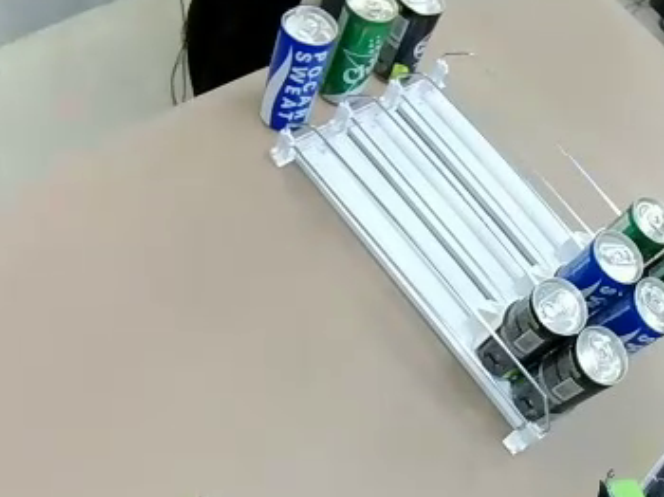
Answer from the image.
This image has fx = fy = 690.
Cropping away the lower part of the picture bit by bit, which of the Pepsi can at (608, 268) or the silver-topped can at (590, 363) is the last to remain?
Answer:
The Pepsi can
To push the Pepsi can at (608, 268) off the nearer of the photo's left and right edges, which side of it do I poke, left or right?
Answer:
Left
